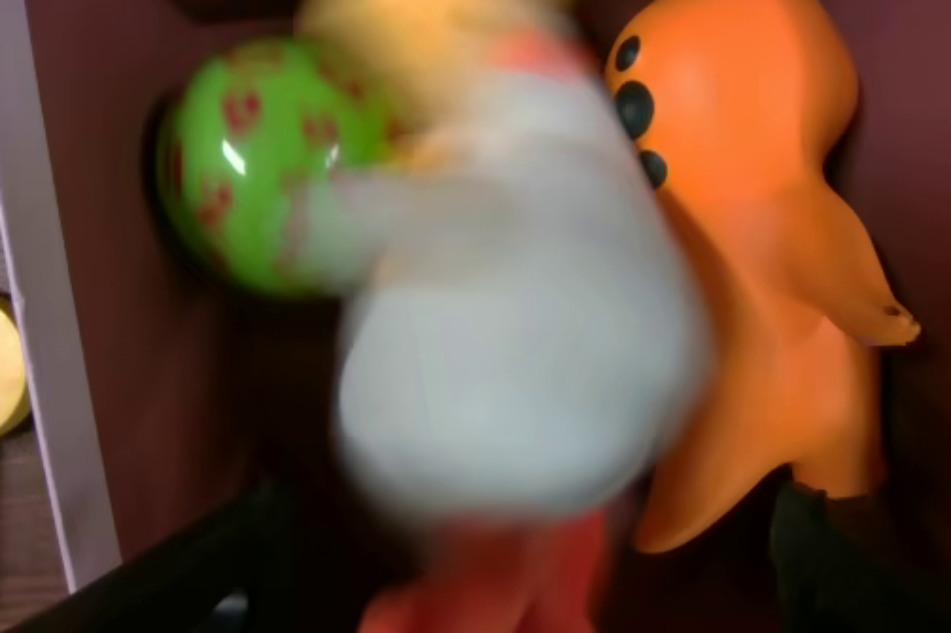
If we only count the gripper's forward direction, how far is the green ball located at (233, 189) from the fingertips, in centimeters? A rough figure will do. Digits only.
6
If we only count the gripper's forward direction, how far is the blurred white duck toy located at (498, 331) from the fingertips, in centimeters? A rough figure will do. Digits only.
3
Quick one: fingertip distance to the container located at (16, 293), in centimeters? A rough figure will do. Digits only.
10
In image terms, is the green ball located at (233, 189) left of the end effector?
Yep
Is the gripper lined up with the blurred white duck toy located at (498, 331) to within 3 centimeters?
Yep
